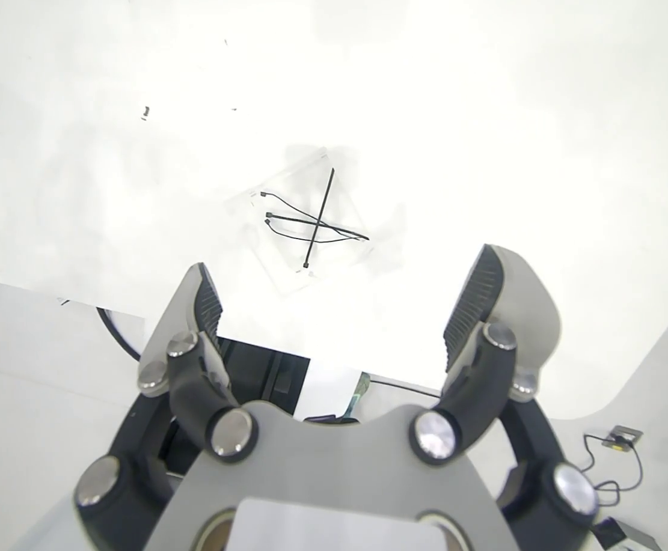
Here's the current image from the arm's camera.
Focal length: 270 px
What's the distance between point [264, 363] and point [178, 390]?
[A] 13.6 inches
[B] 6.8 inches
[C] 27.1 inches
C
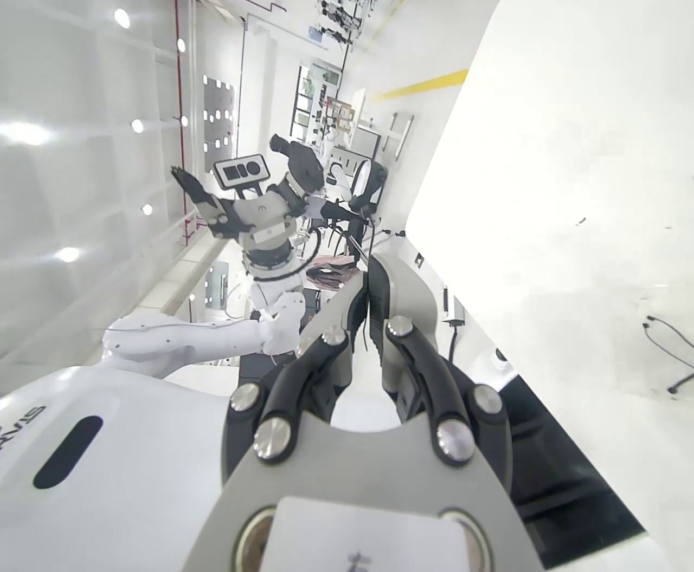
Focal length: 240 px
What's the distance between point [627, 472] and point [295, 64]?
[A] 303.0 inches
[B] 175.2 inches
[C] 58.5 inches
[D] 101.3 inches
A
